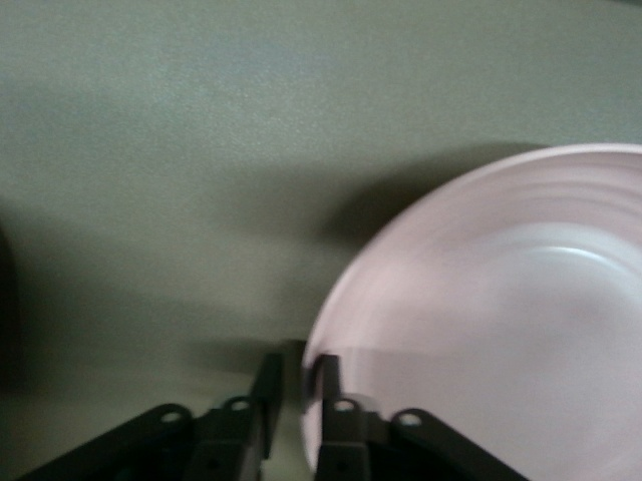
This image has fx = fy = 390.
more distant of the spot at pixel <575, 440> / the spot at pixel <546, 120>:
spot at pixel <575, 440>
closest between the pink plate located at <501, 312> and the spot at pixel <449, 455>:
spot at pixel <449, 455>
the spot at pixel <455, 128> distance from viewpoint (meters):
0.148
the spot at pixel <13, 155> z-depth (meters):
0.157
